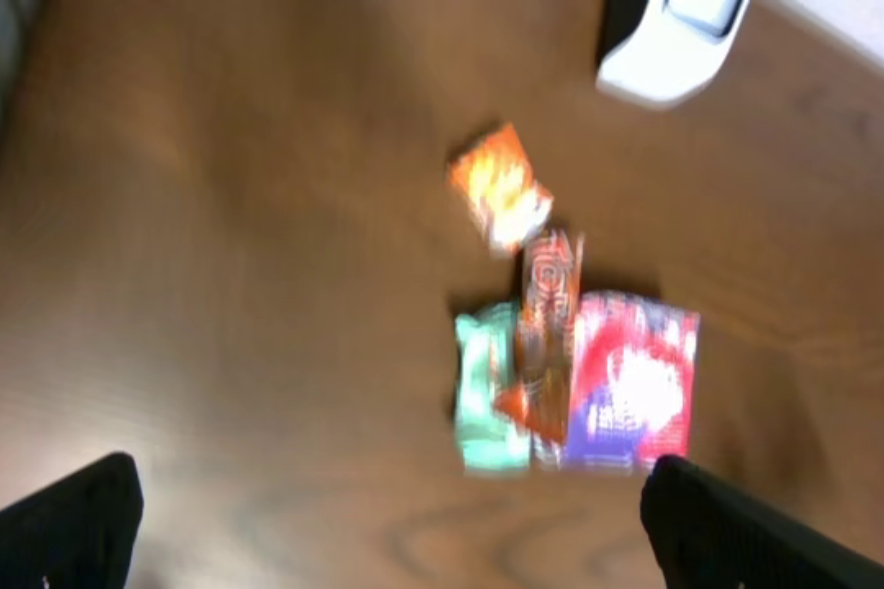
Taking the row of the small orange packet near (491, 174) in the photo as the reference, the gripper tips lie below it.
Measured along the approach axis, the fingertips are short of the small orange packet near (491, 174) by 12 inches.
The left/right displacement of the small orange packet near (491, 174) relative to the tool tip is 3 inches right.
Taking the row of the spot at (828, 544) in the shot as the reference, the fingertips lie above it.
